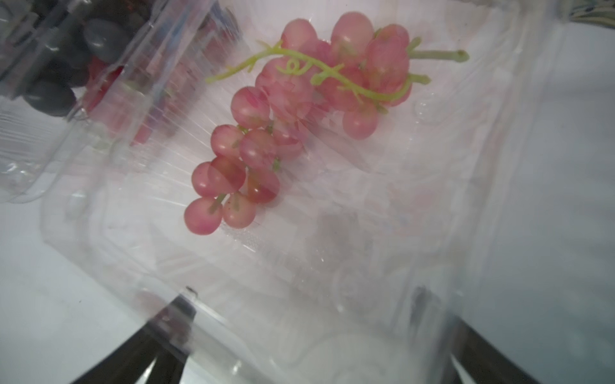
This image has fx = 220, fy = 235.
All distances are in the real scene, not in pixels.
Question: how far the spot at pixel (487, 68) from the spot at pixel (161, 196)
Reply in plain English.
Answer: It comes to 21.5 centimeters.

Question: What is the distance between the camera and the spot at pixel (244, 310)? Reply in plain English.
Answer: Estimated at 12.2 centimeters.

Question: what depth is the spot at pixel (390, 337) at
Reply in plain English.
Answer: Close to 11.0 centimeters.

